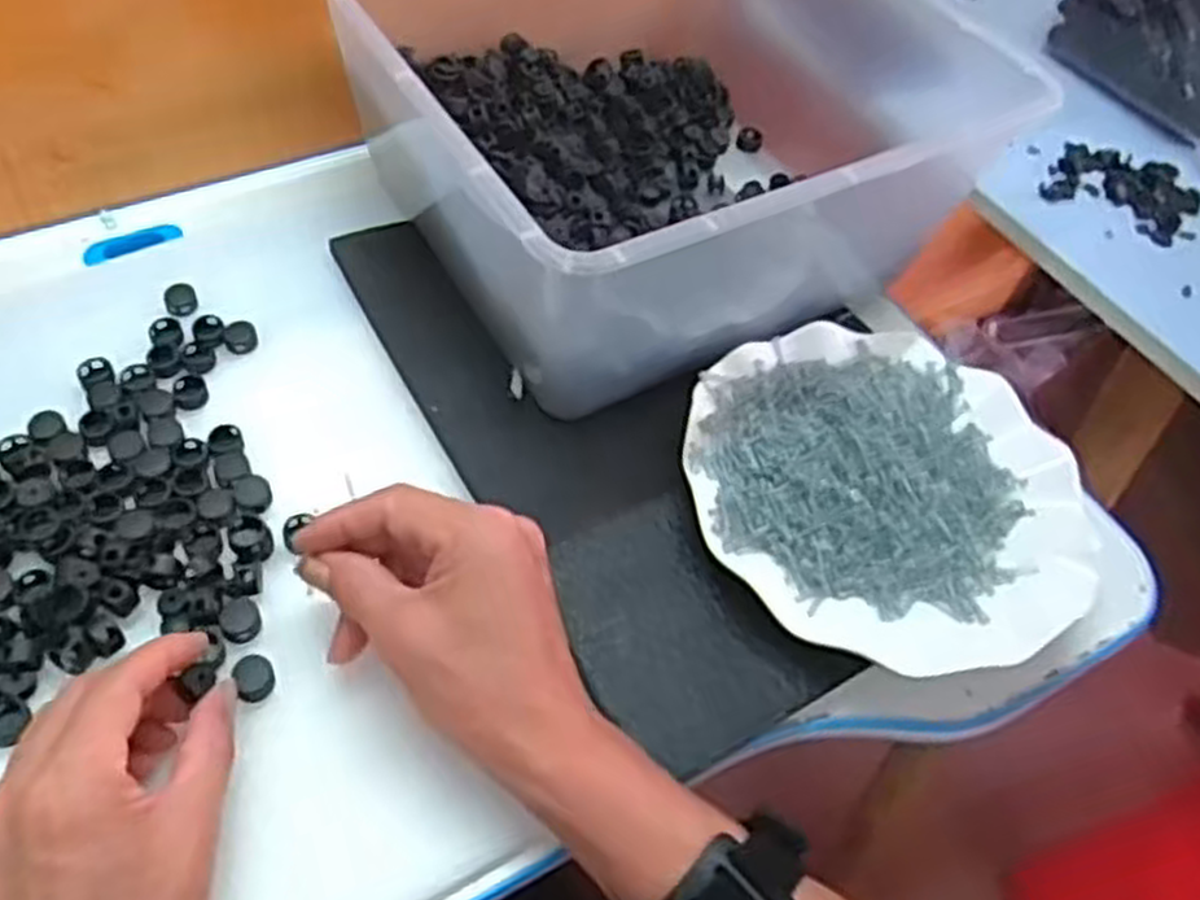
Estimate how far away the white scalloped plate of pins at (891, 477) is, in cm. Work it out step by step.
Edges: (691, 498), (1086, 498)
True span ≈ 18.8 cm
Span in pixels = 1086 − 691 = 395 px
Focal length ≈ 1010 px
Distance from the camera = focal length × true span ÷ span in pixels = 1010 × 18.8 ÷ 395 = 48.1 cm
